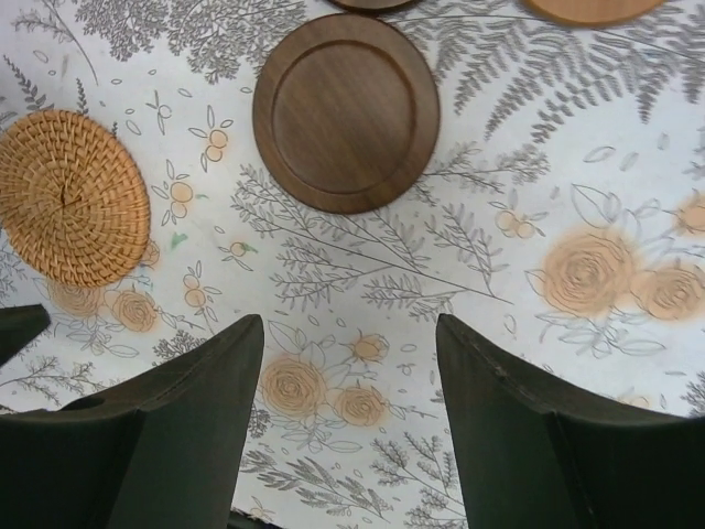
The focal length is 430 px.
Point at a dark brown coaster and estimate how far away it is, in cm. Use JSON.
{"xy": [345, 110], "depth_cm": 20.2}
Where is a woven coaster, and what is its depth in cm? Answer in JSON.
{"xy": [72, 200], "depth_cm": 23.8}
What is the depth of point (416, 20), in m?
0.192
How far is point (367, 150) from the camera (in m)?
0.205
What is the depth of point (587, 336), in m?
0.220
